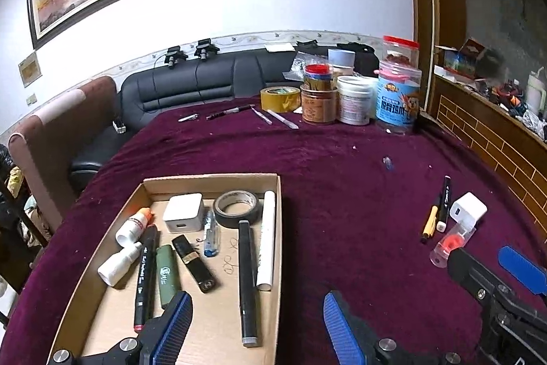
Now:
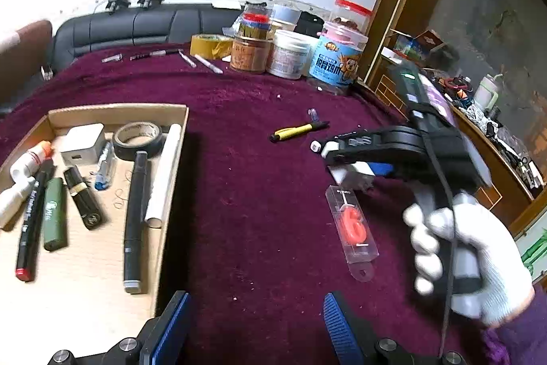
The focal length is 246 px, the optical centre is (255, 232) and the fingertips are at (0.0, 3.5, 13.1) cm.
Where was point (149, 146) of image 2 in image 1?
[250, 215]
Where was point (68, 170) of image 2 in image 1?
[177, 239]
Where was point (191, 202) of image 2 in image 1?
[294, 266]
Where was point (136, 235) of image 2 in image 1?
[250, 298]
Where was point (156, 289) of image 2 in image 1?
[274, 346]
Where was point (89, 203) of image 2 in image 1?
[203, 270]
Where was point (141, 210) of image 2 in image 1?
[253, 276]
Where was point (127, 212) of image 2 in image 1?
[240, 278]
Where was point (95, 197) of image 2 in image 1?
[206, 263]
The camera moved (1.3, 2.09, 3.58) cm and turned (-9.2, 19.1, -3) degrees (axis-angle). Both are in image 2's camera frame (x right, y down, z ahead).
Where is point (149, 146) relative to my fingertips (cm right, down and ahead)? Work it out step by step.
Same point in image 1: (250, 215)
Lens distortion: too large to triangulate
Depth by eye ≈ 22.5 cm
Right of the camera ≈ -10.9 cm
Down from the camera ≈ -8.8 cm
Offset = (right, down, depth) - fingertips = (-10.9, -8.8, 22.5) - (0.0, 3.5, 13.1) = (-10.9, -12.3, 9.4) cm
Between the fingers? no
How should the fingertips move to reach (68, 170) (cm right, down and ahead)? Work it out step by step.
Same point in image 1: (177, 239)
Lens distortion: too large to triangulate
Depth by eye ≈ 17.9 cm
Right of the camera ≈ -17.8 cm
Down from the camera ≈ -5.9 cm
Offset = (right, down, depth) - fingertips = (-17.8, -5.9, 17.9) - (0.0, 3.5, 13.1) = (-17.8, -9.4, 4.8) cm
Between the fingers? no
